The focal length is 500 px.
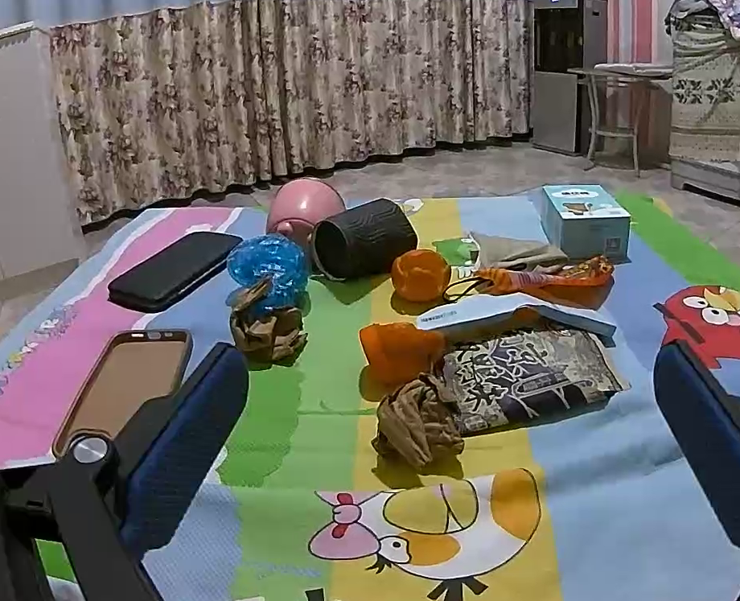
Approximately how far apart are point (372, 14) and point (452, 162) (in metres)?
0.947

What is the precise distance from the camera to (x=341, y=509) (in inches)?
8.52

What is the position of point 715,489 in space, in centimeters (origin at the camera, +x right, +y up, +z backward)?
(6.1, -3.9, -7.2)

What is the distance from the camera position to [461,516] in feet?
0.694

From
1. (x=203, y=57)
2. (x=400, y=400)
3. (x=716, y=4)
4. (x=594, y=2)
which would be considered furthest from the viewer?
(x=594, y=2)

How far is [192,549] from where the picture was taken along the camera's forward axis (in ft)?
0.673

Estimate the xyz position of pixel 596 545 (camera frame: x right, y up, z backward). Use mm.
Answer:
(94, -115, -187)

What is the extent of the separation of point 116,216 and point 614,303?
238.3 centimetres

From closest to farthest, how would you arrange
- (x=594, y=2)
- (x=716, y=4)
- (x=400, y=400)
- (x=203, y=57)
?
(x=400, y=400) → (x=716, y=4) → (x=203, y=57) → (x=594, y=2)

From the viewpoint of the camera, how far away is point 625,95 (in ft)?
7.750

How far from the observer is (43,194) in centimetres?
151.8

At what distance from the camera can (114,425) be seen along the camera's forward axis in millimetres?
291

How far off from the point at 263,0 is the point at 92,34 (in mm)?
861

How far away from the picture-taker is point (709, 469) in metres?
0.076

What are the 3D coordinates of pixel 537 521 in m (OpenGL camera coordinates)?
(0.071, -0.105, -0.204)

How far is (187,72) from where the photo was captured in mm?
2057

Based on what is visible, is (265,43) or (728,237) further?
(265,43)

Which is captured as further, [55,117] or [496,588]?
[55,117]

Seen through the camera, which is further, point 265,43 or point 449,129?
point 449,129

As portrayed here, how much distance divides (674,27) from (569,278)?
215.6cm

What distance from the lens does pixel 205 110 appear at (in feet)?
7.146

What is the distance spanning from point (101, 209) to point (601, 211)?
7.397ft
